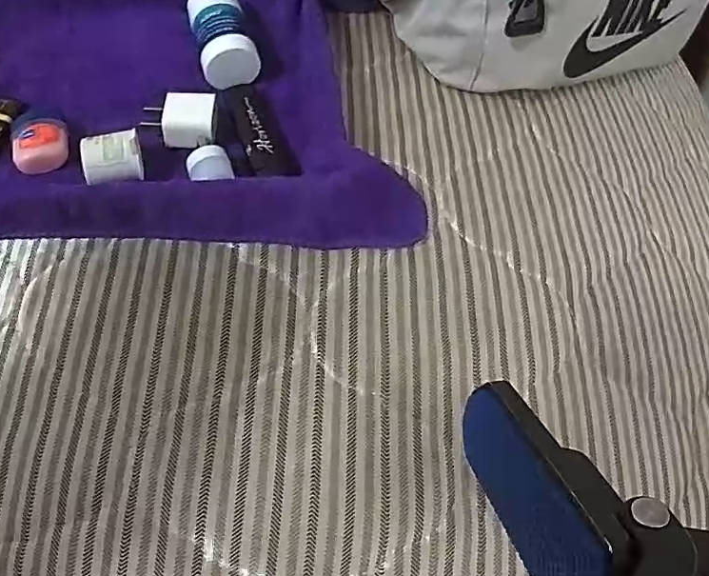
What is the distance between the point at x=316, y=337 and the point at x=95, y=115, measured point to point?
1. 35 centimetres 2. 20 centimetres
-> 2
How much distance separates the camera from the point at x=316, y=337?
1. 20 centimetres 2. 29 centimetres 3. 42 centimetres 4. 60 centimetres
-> 2
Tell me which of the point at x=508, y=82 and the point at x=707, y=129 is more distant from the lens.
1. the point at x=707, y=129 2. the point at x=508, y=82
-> 1
